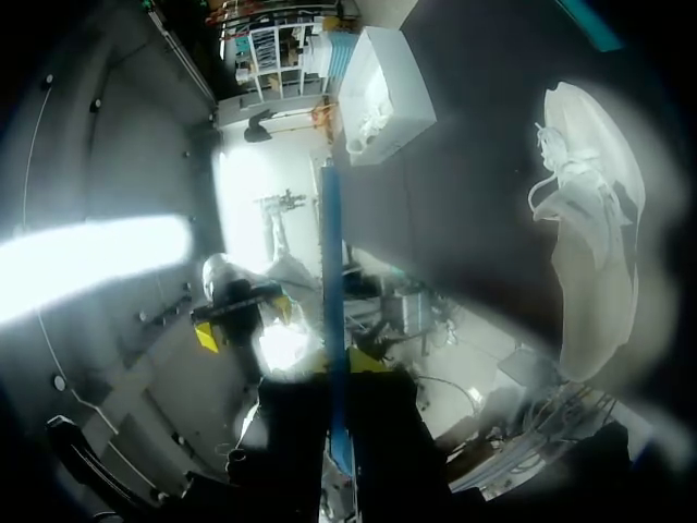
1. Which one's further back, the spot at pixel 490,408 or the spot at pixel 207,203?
Looking at the spot at pixel 490,408 and the spot at pixel 207,203, the one further back is the spot at pixel 207,203.
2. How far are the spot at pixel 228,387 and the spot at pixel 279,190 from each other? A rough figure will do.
The real-world distance between the spot at pixel 228,387 and the spot at pixel 279,190 is approximately 4.3 m.
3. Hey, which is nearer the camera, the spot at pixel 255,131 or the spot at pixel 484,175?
Measured from the camera, the closer of the spot at pixel 255,131 and the spot at pixel 484,175 is the spot at pixel 484,175.
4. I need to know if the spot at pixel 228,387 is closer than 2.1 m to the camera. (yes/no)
no
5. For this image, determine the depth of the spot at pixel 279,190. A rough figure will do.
The z-distance from the camera to the spot at pixel 279,190 is 4.4 m.
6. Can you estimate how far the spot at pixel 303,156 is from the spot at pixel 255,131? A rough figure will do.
The spot at pixel 255,131 and the spot at pixel 303,156 are 1.2 m apart.
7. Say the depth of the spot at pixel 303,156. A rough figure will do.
Measured from the camera, the spot at pixel 303,156 is 4.4 m away.
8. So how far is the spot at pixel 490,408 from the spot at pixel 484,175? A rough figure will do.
The straight-line distance between the spot at pixel 490,408 and the spot at pixel 484,175 is 1.1 m.
